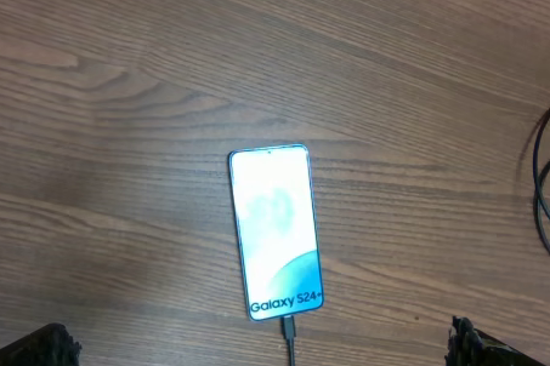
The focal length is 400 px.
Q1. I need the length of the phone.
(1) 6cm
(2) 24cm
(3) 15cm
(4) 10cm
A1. 3

